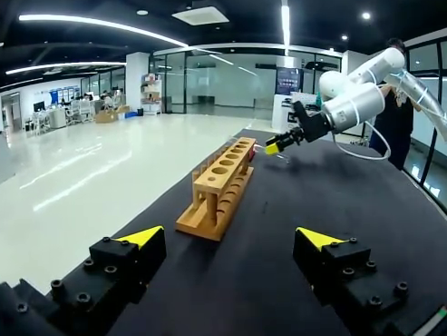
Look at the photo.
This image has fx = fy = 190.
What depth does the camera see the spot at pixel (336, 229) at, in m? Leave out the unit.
0.26
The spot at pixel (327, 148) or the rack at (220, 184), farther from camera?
spot at pixel (327, 148)
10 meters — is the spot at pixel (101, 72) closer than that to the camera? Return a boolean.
true
